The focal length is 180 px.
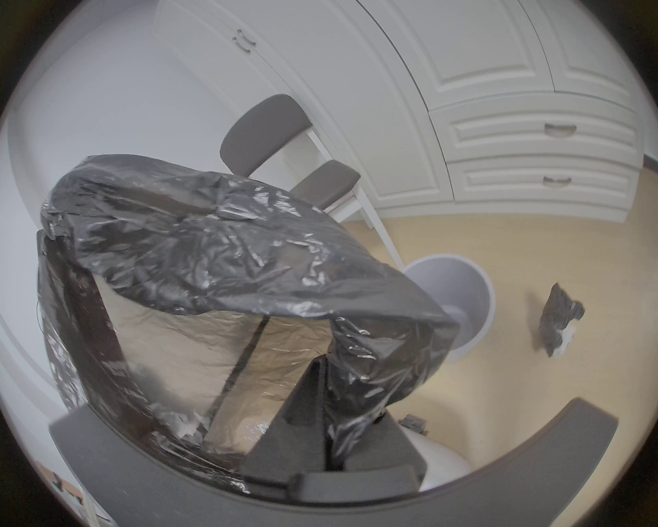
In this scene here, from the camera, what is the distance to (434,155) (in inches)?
20.01

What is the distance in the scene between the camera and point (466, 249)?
55.8cm

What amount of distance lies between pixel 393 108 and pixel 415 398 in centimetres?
87.7

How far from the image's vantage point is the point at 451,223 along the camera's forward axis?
65.8 centimetres

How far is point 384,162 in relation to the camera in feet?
2.11

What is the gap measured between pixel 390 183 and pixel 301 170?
1.587 feet

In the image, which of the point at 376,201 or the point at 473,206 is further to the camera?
the point at 376,201

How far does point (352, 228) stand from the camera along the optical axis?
108.6cm

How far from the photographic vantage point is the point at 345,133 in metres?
0.61

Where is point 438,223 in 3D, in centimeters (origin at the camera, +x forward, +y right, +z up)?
(70.2, 48.4, 17.8)

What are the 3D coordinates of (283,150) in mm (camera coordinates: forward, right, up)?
(824, -238, 598)

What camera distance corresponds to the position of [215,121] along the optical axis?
79.3 centimetres

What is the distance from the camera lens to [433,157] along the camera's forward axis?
0.52 meters

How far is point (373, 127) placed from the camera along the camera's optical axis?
0.54 metres

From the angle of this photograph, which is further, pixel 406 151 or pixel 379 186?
pixel 379 186

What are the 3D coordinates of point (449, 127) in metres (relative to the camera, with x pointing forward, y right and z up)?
(0.395, 0.367, 0.415)

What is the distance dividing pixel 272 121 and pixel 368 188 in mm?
521

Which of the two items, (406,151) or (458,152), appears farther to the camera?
(406,151)

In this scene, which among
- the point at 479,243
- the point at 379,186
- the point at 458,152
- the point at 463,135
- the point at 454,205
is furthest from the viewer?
the point at 379,186

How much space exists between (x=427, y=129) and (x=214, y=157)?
1.10 m

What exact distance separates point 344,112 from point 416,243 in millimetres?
592

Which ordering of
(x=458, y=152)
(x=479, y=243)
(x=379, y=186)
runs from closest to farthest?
(x=458, y=152), (x=479, y=243), (x=379, y=186)

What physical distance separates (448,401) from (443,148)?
29.78 inches
